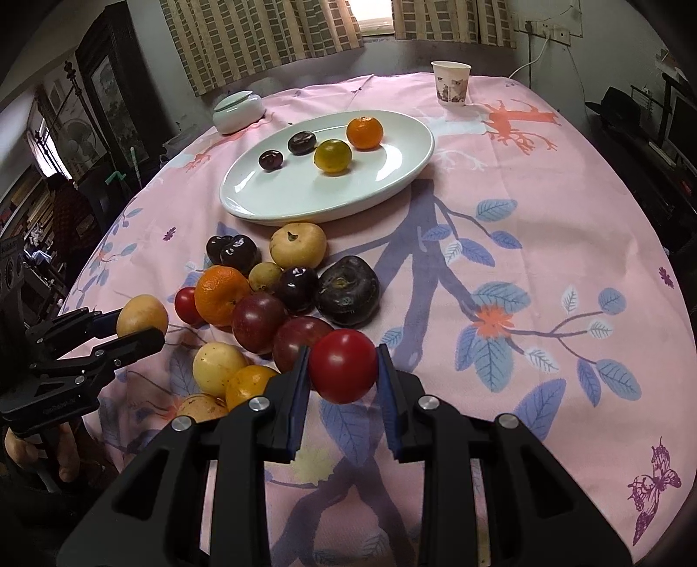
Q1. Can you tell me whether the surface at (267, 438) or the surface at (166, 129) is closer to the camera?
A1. surface at (267, 438)

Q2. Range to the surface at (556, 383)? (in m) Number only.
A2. 0.112

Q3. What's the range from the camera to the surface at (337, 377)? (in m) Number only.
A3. 0.101

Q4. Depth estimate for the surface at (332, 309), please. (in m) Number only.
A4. 0.166

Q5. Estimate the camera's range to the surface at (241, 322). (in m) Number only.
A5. 0.160

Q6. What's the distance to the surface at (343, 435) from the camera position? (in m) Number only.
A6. 0.136

